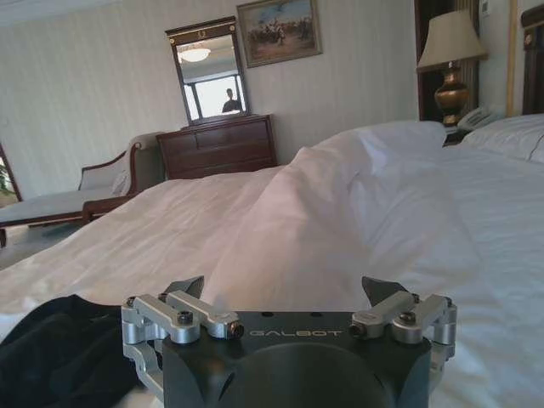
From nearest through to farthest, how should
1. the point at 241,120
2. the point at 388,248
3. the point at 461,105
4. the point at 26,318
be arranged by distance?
the point at 388,248
the point at 26,318
the point at 461,105
the point at 241,120

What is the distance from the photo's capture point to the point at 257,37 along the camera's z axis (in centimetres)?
343.5

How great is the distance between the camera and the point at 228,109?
11.952 feet

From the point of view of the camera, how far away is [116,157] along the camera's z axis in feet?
12.790

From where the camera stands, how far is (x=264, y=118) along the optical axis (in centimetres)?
321.2

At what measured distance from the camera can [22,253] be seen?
3.201 m

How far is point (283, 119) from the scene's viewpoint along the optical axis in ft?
12.042

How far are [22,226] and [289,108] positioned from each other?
3722 millimetres

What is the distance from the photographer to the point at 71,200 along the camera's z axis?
3.444 m

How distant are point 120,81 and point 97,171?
41.72 inches

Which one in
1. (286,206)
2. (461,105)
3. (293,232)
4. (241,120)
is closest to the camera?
(293,232)

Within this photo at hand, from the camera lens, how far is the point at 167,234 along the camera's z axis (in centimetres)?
100.5

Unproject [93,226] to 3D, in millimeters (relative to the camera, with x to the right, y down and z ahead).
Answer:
(-627, 71, 1188)

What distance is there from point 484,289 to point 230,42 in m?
3.591

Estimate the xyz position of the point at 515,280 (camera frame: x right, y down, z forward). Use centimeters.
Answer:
(43.3, 12.9, 57.8)

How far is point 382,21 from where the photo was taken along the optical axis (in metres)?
3.325

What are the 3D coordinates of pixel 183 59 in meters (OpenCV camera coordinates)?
(-0.898, -1.565, 3.510)

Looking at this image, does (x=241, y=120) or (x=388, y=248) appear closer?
(x=388, y=248)

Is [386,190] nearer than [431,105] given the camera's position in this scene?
Yes

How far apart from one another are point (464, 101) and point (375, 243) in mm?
2225

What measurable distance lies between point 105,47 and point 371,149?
3.821m

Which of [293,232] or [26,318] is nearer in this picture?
[293,232]

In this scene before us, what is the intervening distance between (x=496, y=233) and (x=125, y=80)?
3864mm
